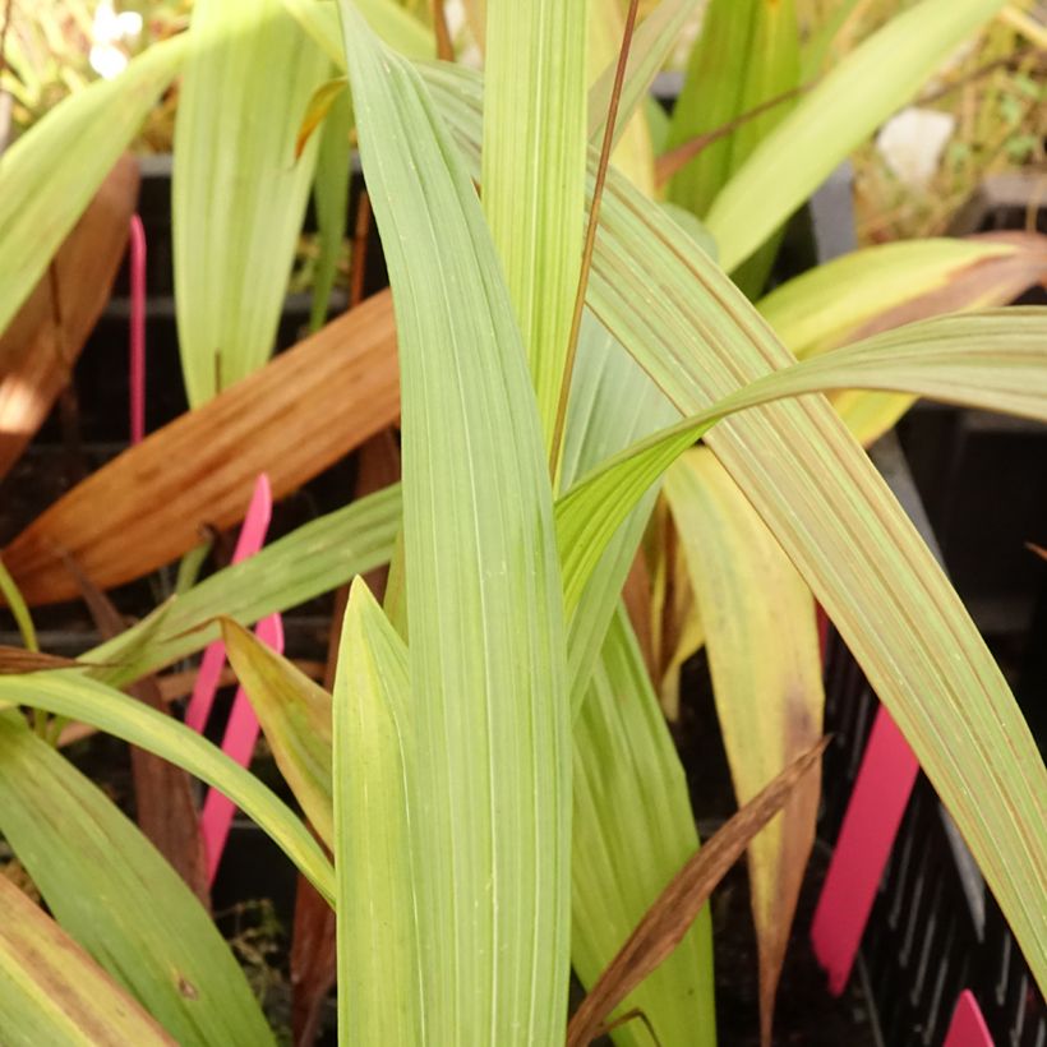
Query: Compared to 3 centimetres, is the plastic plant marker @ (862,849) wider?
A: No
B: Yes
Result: A: No
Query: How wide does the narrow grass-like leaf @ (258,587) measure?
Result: 1.6 centimetres
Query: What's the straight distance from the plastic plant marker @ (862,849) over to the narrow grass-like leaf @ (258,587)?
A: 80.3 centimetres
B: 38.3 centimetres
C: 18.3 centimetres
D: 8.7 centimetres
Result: C: 18.3 centimetres
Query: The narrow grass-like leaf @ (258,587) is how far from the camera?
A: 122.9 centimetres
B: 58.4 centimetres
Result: B: 58.4 centimetres
